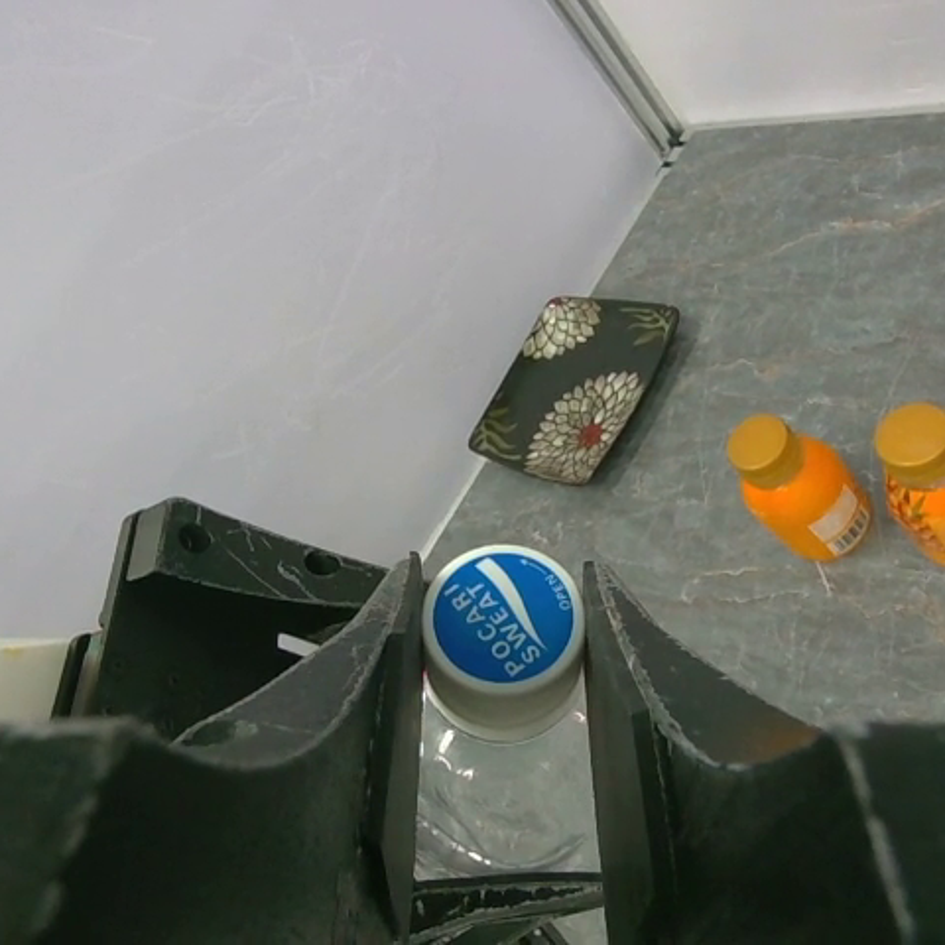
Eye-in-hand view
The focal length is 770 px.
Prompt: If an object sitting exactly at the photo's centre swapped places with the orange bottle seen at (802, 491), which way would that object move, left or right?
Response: right

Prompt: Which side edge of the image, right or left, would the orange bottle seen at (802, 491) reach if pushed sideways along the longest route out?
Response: left

